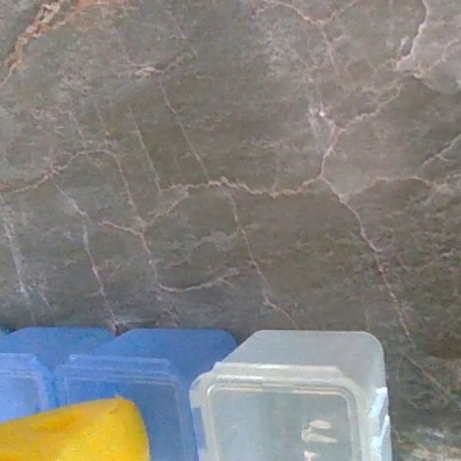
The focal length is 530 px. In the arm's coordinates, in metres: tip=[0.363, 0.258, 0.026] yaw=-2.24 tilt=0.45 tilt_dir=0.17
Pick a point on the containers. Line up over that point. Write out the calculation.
Containers: pixel (165, 373)
Spot straight below the gripper: (302, 418)
Error right in the image: about -0.019 m
Error up in the image: about 0.010 m
Image right, in the arm's axes = (cos(yaw), sin(yaw)) = (cos(-2.24), sin(-2.24)) = (-0.620, -0.784)
Image up, in the arm's axes = (-sin(yaw), cos(yaw)) = (0.784, -0.620)
Move = error right * image right + error up * image up = -0.019 * (-0.620, -0.784) + 0.010 * (0.784, -0.620) = (0.020, 0.009) m
New position = tip + move = (0.363, 0.258) + (0.020, 0.009) = (0.383, 0.267) m
Length of the move = sqrt(0.020^2 + 0.009^2) = 0.022 m
Already lined up (within 0.02 m)? 0.022 >= 0.02, so no
